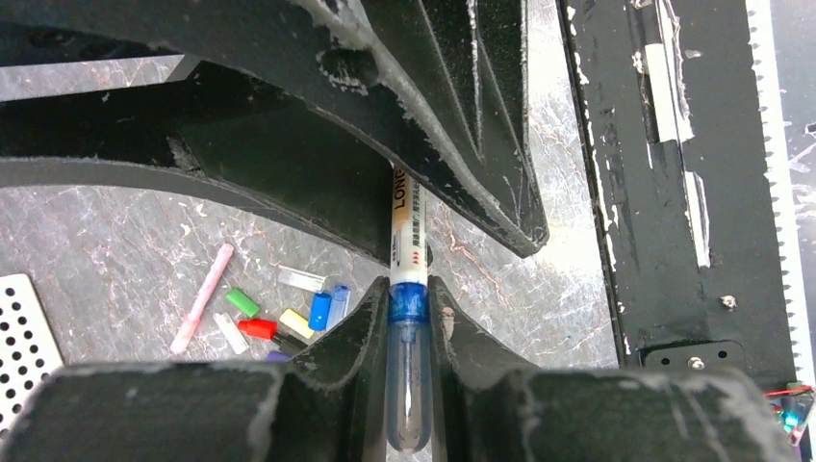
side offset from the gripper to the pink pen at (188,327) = 0.208 m to the left
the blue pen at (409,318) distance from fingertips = 0.034 m
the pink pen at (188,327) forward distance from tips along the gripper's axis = 0.097 m
